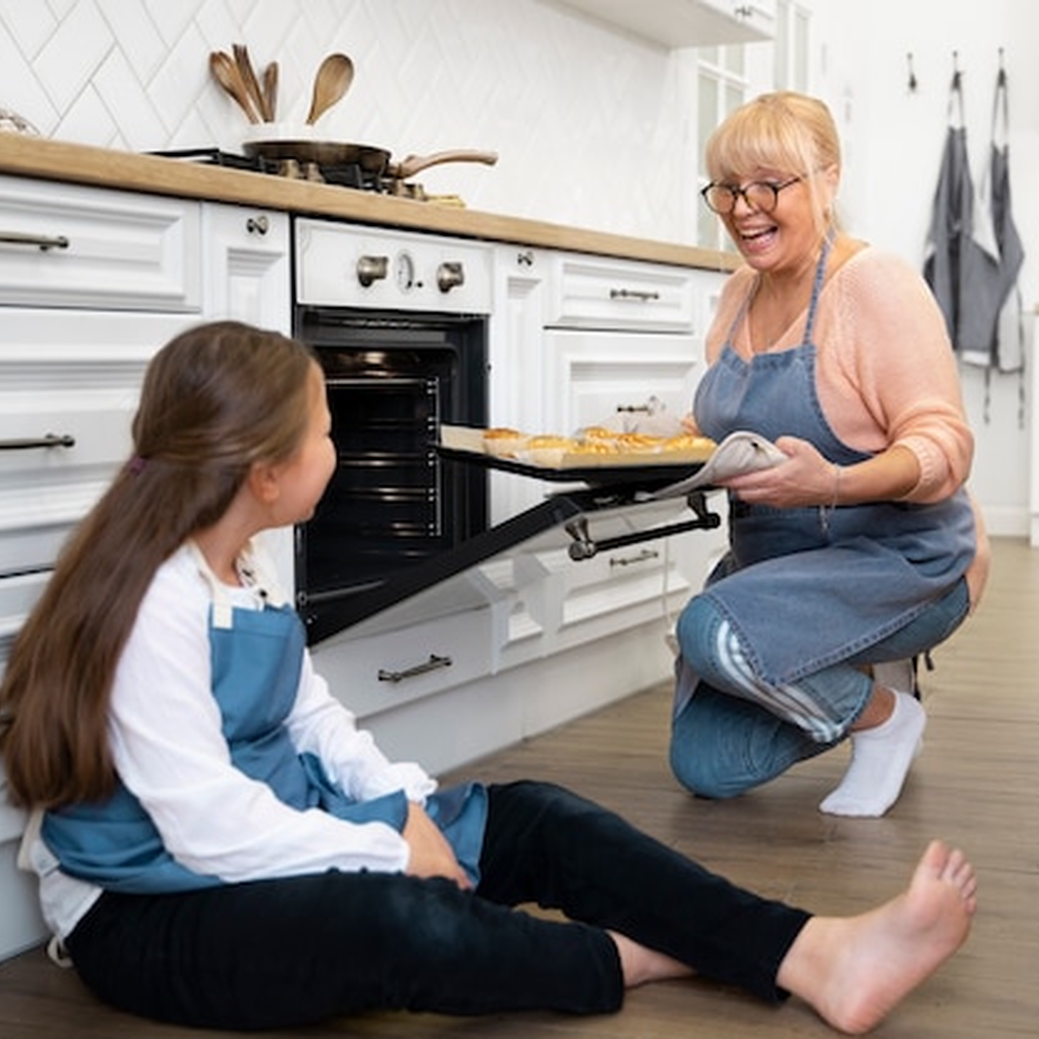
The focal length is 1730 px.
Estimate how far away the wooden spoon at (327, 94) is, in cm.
306.4
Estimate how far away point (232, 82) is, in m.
2.93
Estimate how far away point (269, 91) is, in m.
3.02
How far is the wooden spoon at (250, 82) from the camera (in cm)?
296.7
